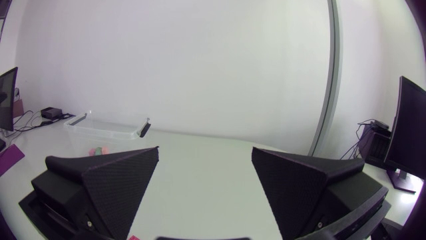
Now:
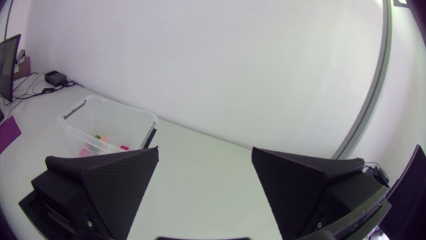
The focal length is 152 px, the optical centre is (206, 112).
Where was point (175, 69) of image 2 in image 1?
[159, 82]
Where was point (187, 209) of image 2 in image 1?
[191, 192]
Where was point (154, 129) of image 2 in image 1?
[148, 124]
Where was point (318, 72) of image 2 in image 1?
[281, 53]
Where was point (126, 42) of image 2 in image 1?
[113, 68]
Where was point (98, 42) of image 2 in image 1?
[88, 73]
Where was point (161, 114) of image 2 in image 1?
[154, 126]
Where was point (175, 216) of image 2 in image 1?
[180, 199]
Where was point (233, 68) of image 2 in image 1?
[207, 70]
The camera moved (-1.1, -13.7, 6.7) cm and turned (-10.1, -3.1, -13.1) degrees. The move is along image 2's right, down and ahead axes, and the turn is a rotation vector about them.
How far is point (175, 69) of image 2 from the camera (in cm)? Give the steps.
Match in image 1: (159, 82)
Lens distortion: small
Corrected for the turn = (159, 82) rotated by (10.1, 3.1, 13.1) degrees = (177, 44)
Parallax in y = 44 - 69 = -25 px
Pixels from centre = 44 - 112 = -68 px
Depth = (focal length * move down - pixels from centre * move ahead) / parallax = (152 * (-13.7) - (-68) * 6.7) / (-25) = (-2082.4 - (-455.6)) / (-25) = -1626.8 / (-25) = 65.1 cm
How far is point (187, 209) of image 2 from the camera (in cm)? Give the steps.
Match in image 1: (191, 192)
Lens distortion: too large to triangulate
Estimated depth ≈ 37.7 cm
